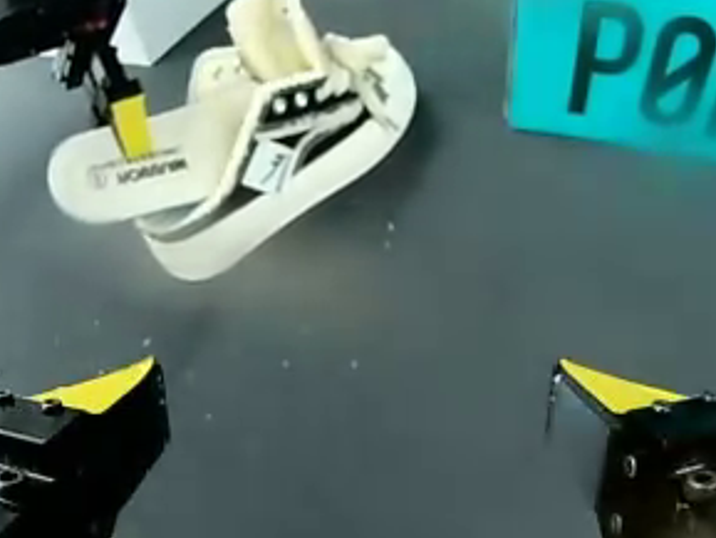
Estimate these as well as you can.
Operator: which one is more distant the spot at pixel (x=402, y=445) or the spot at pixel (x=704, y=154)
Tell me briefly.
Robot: The spot at pixel (x=704, y=154) is further away.
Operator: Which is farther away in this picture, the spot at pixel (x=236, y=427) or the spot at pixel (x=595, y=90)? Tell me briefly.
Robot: The spot at pixel (x=595, y=90), I'd say.
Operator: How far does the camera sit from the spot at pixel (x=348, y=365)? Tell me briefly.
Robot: I'd say 31.2 centimeters.
